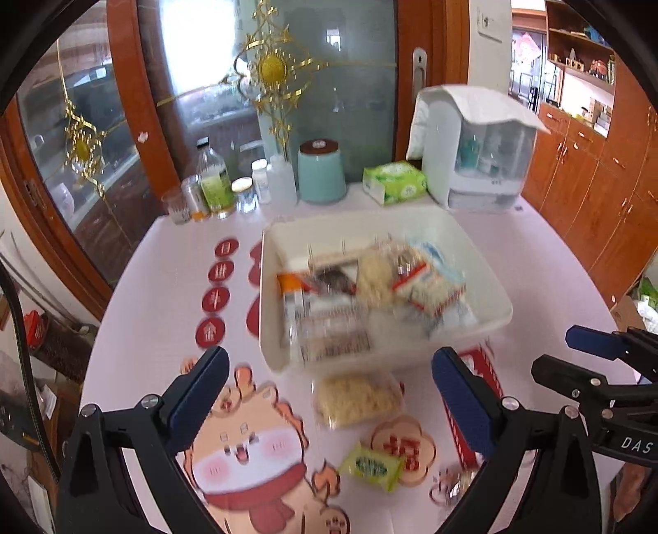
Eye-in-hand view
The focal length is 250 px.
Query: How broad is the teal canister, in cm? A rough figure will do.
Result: 10
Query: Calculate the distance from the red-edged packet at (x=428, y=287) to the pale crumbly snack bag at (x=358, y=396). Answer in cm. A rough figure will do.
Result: 16
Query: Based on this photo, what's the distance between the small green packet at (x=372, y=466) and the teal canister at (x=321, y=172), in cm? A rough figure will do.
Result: 54
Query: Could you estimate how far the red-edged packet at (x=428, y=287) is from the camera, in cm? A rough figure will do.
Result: 31
